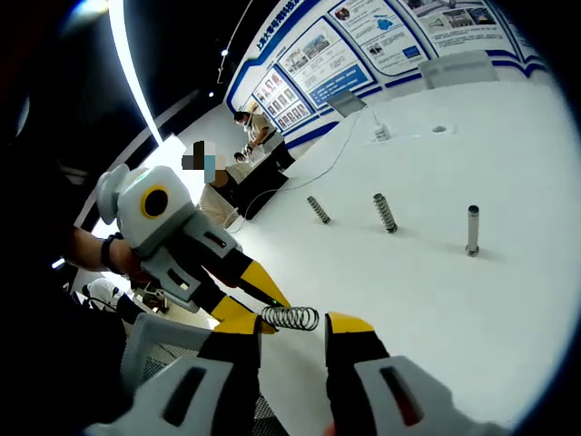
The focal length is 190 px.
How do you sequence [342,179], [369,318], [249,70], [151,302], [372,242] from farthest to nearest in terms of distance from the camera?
[151,302], [249,70], [342,179], [372,242], [369,318]

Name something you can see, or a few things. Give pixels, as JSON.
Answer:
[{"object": "bare pin", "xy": [471, 230]}]

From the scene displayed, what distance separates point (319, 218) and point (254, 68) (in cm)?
353.7

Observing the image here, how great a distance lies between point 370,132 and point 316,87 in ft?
7.593

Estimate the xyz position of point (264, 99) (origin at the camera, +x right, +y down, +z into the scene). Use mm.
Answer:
(-569, -2407, 3064)

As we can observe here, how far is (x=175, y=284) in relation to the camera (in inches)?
5.06

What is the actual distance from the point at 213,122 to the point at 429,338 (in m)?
5.234

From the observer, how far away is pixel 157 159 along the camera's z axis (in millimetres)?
3426

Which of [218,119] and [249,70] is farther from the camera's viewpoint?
[218,119]

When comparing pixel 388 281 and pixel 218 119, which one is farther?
pixel 218 119

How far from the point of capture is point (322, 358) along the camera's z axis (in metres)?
0.164

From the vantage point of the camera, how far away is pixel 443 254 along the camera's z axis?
158 mm

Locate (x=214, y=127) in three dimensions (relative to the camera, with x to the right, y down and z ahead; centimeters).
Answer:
(-200.7, -245.4, 406.9)

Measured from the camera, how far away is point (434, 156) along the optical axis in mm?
273

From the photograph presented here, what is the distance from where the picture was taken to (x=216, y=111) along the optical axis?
4012mm

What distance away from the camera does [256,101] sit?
323.9cm

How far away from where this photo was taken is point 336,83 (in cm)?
194.2

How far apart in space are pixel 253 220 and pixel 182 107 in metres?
4.161
